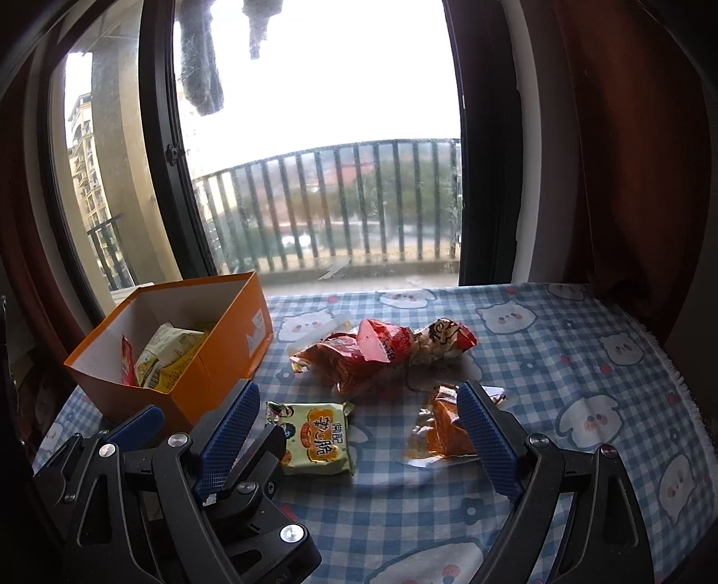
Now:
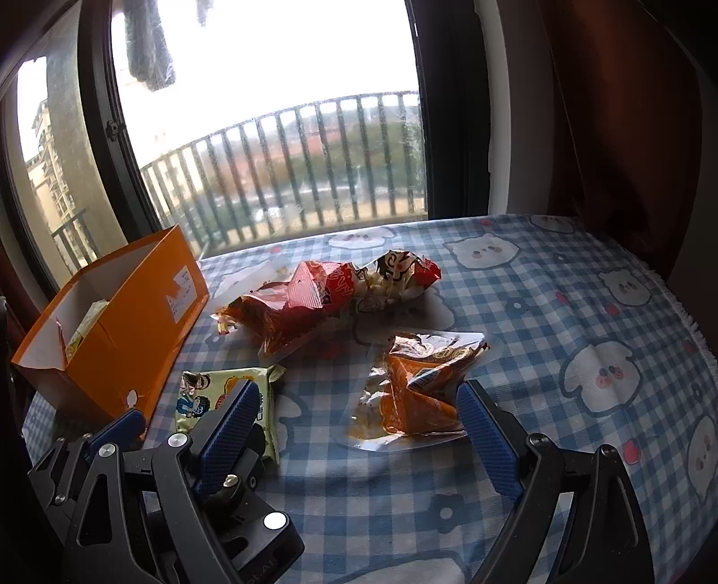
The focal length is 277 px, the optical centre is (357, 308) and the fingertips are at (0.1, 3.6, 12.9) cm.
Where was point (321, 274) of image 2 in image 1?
[385, 334]
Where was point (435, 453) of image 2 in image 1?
[465, 469]
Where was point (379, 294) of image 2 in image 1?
[427, 352]
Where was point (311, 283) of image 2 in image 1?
[377, 340]
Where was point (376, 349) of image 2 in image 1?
[423, 395]
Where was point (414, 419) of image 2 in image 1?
[452, 446]
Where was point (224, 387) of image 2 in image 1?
[307, 417]
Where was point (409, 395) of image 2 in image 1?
[452, 429]
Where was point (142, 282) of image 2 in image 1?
[230, 322]
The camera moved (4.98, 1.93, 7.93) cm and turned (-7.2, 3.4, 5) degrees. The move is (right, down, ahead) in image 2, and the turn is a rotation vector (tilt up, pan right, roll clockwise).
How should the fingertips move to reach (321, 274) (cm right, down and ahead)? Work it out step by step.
In image 1: (385, 334)
Lens distortion: small
Corrected for the turn = (385, 334) rotated by (7.2, -3.4, -5) degrees = (369, 297)
Disparity in x = 369 - 321 = 48 px
Pixels from centre = 369 - 357 = 12 px
Depth = (focal length * move right - pixels from centre * move ahead) / disparity = (277 * 4.98 - 12 * 7.93) / 48 = (1379.46 - 95.16) / 48 = 1284.3 / 48 = 26.8 cm
Right of the camera ≈ -3.6 cm
Down from the camera ≈ -3.2 cm
Offset = (right, down, depth) - fingertips = (-3.6, -3.2, 26.8) - (0.1, 3.6, 12.9) = (-3.7, -6.8, 13.9) cm
Between the fingers? no
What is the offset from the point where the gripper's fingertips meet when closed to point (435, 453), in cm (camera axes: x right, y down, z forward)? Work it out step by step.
In image 1: (465, 469)
Lens distortion: too large to triangulate
Depth ≈ 16.7 cm
Right of the camera ≈ 5.4 cm
Down from the camera ≈ 10.0 cm
Offset = (right, down, depth) - fingertips = (5.4, 10.0, 16.7) - (0.1, 3.6, 12.9) = (5.3, 6.4, 3.8) cm
Between the fingers? no
